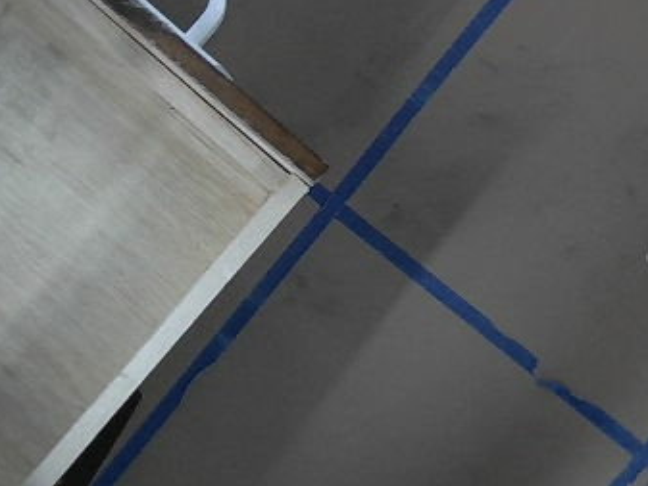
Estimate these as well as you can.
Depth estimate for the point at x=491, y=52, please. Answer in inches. approximately 20 in
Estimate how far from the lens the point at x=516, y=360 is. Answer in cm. approximately 53 cm
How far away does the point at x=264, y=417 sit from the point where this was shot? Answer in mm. approximately 537 mm
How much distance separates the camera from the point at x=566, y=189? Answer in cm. approximately 52 cm
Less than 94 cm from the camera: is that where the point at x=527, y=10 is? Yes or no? yes
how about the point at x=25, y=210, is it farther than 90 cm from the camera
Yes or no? no
